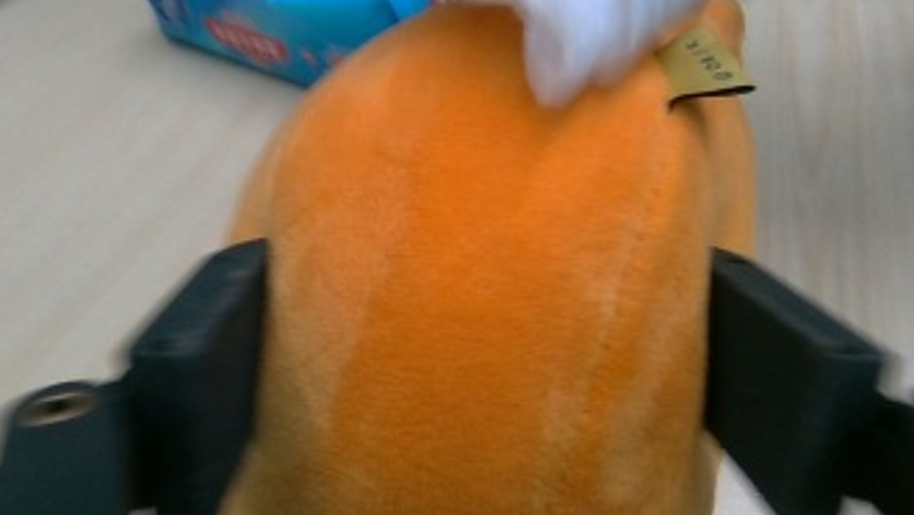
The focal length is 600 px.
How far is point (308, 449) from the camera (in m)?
0.079
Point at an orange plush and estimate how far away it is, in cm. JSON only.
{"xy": [494, 228], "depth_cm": 8.0}
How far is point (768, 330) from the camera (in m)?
0.074
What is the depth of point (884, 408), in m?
0.066
